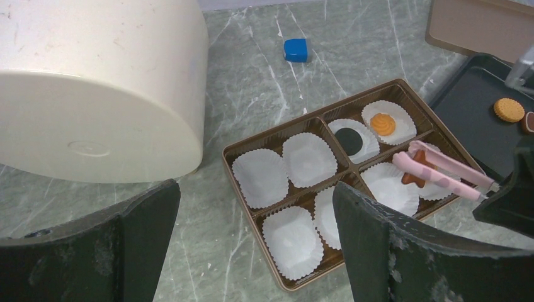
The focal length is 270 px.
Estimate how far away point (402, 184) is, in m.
0.409
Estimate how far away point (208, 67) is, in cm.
50.0
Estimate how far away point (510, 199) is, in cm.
24.4
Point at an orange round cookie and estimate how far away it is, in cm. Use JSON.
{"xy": [383, 122], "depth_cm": 45.2}
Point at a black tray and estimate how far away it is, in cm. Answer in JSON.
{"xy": [462, 103], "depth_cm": 49.4}
